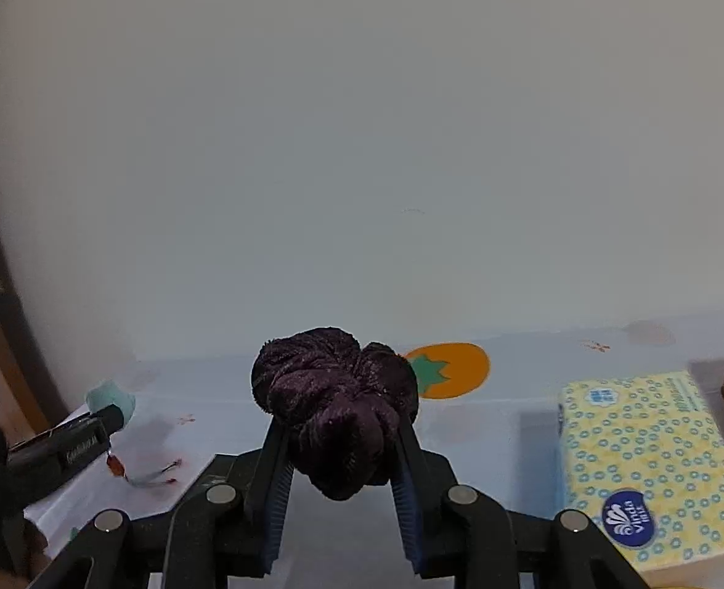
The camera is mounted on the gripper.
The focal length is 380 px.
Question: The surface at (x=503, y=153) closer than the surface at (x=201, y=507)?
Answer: no

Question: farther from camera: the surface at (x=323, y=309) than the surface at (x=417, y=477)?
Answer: yes

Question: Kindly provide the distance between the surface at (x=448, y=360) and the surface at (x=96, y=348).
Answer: 0.529 metres

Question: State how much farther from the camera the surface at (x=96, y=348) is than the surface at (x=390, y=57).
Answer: 0.214 metres

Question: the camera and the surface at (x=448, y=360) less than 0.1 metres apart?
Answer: no

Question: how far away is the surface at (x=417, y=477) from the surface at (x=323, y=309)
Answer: 0.309 metres

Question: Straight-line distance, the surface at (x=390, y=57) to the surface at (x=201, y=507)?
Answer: 0.333 metres

